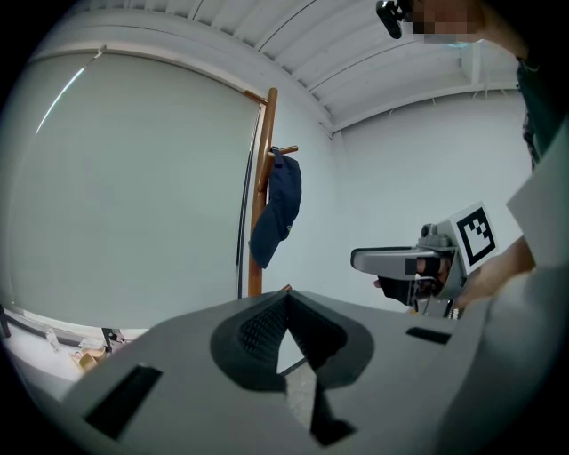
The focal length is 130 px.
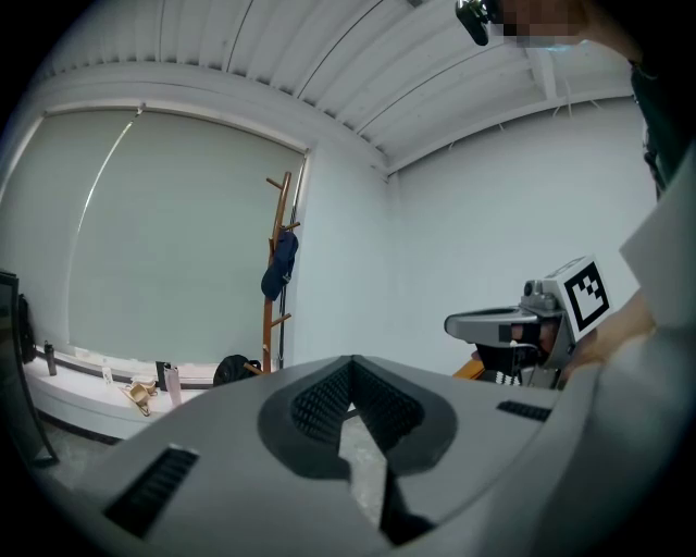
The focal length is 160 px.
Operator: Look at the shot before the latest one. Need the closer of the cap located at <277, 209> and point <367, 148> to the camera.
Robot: The cap located at <277, 209>
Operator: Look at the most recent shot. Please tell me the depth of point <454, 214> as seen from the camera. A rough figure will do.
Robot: 117 centimeters
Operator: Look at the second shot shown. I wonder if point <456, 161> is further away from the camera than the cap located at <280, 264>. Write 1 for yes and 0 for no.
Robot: 1
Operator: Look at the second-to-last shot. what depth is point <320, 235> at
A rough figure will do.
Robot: 115 centimeters
